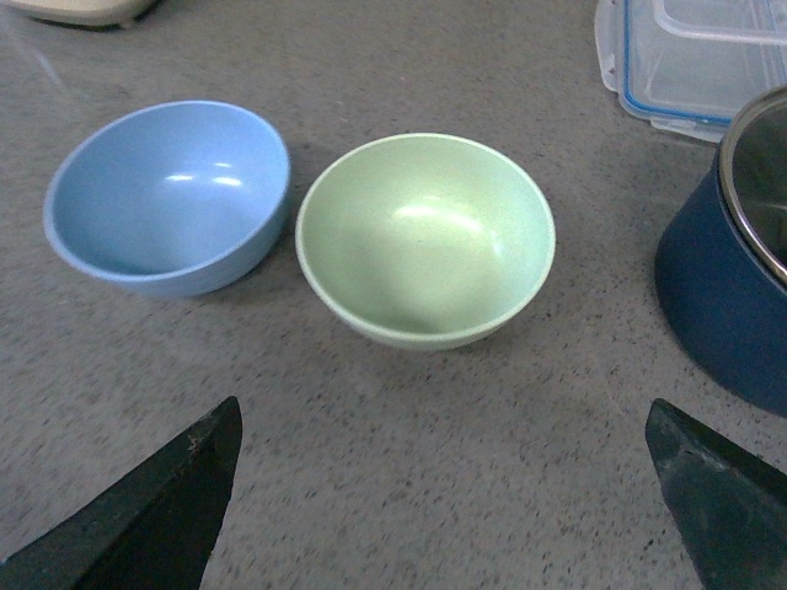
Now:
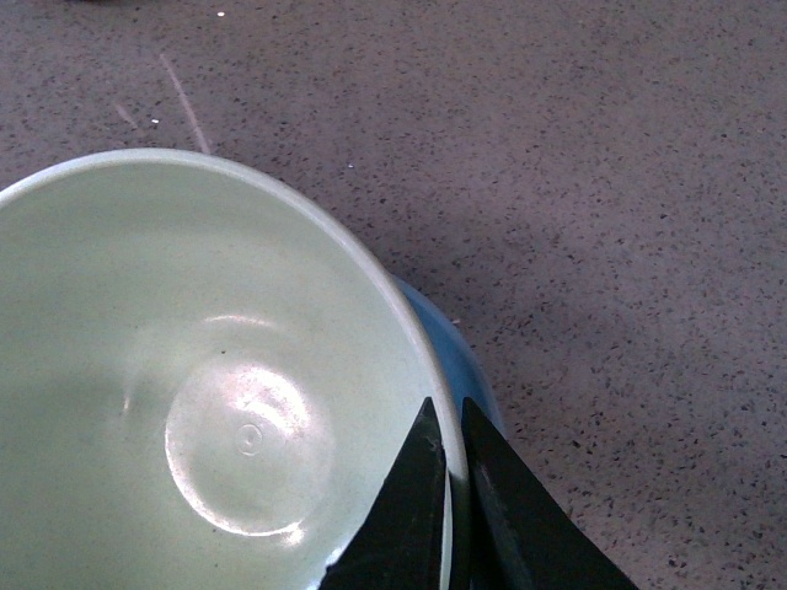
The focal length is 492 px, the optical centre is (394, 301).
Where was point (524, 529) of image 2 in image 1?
on the gripper
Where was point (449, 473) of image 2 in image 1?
on the gripper
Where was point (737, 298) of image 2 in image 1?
hidden
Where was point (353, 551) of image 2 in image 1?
on the gripper
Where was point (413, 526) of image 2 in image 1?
on the gripper
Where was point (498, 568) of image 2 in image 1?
on the gripper
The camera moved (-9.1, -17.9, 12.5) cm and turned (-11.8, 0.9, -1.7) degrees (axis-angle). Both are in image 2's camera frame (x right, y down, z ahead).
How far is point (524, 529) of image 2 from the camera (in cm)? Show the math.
Same point in image 1: it moves with the camera, so can't triangulate
Depth ≈ 6.5 cm
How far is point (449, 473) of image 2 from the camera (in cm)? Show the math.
Same point in image 1: it moves with the camera, so can't triangulate
Depth ≈ 8.0 cm
